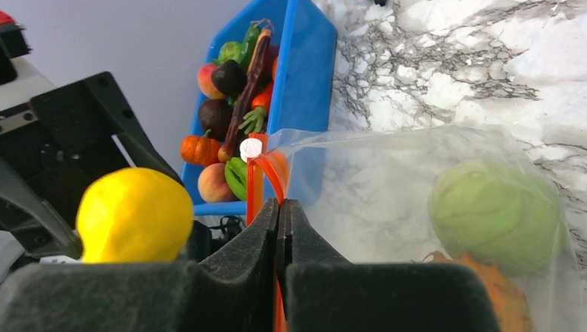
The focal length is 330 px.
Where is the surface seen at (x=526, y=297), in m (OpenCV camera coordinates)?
(0.182, 0.103, 0.248)

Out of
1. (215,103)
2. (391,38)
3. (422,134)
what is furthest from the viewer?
(215,103)

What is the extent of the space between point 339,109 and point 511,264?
33.9 cm

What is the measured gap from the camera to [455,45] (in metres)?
0.387

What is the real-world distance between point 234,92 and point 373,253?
0.377 m

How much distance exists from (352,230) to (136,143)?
0.287 meters

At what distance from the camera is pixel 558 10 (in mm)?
309

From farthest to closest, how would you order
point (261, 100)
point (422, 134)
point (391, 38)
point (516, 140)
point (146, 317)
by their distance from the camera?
1. point (261, 100)
2. point (391, 38)
3. point (422, 134)
4. point (516, 140)
5. point (146, 317)

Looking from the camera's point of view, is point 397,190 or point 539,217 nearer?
point 539,217

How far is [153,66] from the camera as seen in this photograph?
680mm

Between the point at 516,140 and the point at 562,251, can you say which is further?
the point at 516,140

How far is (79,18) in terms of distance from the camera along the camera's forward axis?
59.0 cm

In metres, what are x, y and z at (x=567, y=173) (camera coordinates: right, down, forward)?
(0.235, 0.007, 0.271)

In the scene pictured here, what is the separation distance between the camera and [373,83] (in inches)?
18.80

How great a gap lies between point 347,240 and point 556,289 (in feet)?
0.738

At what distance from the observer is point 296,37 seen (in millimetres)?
476

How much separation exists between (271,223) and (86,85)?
229 mm

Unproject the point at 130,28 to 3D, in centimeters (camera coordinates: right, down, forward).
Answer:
(-31.9, -26.9, 63.3)

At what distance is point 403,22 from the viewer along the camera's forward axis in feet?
1.513

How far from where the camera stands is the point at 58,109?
0.250 meters

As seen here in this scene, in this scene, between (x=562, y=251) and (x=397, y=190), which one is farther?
(x=397, y=190)

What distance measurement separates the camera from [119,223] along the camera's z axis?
0.608 ft

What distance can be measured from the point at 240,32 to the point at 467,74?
0.456 meters
